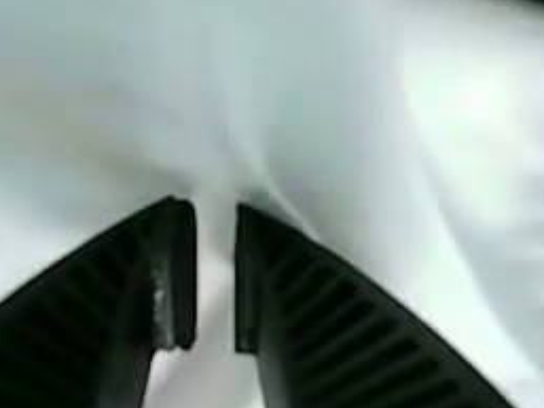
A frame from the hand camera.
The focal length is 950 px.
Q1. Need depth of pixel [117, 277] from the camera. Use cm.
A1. 11.7

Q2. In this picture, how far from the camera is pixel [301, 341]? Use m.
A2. 0.106

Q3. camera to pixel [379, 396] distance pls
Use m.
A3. 0.098

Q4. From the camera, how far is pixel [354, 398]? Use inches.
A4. 3.9

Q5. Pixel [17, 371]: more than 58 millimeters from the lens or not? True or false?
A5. True.

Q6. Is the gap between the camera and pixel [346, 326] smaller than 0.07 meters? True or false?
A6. False.

